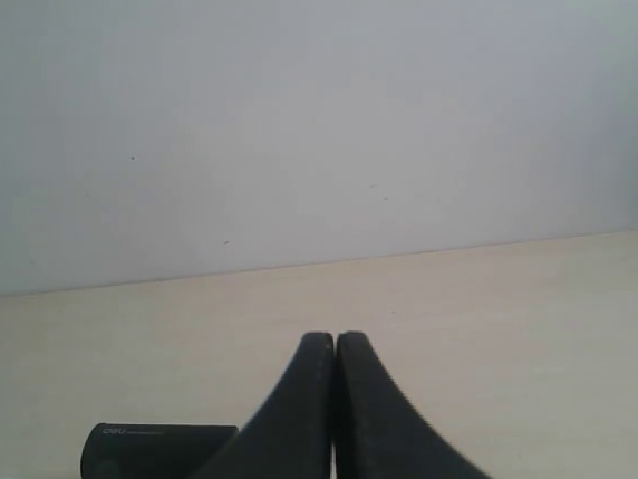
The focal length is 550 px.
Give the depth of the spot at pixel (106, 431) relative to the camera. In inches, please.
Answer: I'd estimate 14.2 inches.
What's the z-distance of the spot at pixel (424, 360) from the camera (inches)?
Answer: That's 19.6 inches.
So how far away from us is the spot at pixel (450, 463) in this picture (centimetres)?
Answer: Approximately 7.1 centimetres.
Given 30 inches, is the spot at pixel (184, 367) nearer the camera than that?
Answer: Yep.
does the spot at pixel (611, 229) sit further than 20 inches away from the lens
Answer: Yep.
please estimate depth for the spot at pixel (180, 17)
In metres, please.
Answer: It's 0.543 metres away.
